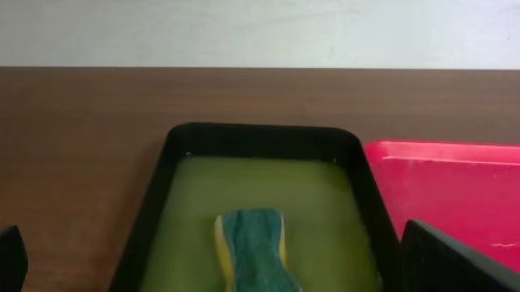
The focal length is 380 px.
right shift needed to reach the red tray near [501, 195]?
yep
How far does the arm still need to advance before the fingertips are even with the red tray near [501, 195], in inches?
8.2 in from the fingertips.
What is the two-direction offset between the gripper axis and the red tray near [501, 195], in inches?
It's 10.5 in to the right and 6.0 in down.
